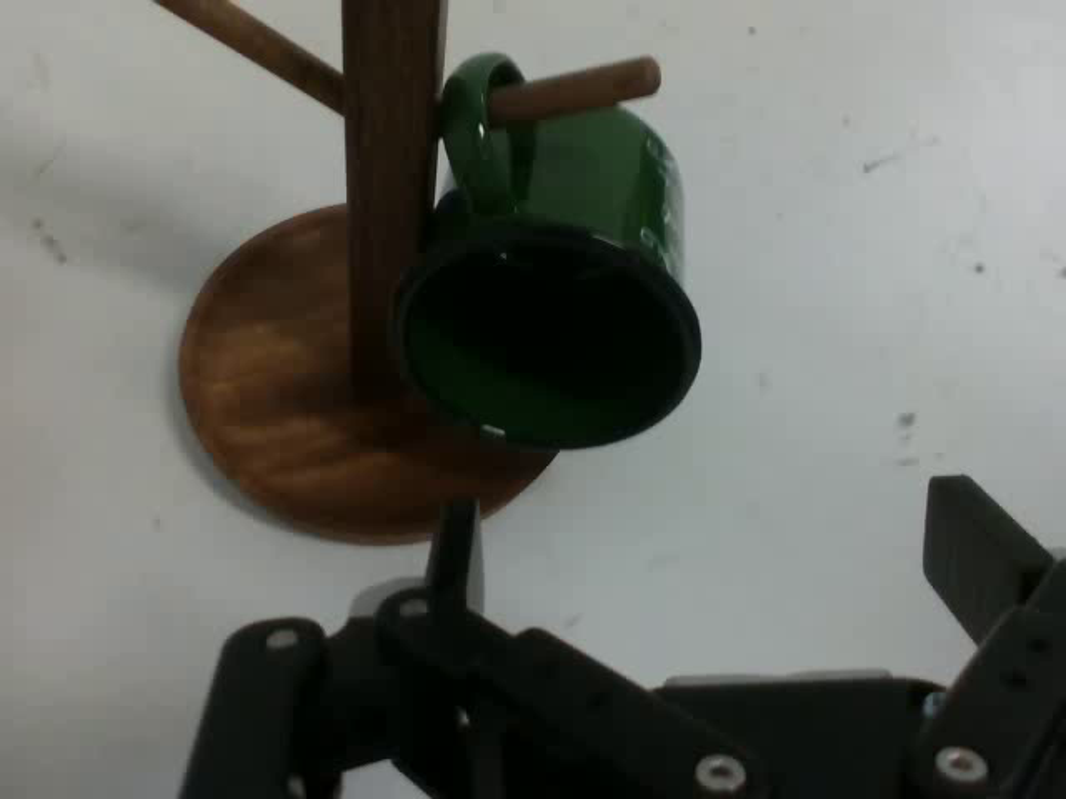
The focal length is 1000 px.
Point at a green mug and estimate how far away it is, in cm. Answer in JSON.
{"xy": [550, 325], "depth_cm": 34.5}
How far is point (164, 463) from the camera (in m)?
0.346
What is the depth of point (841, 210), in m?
0.461
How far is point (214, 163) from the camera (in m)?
0.411
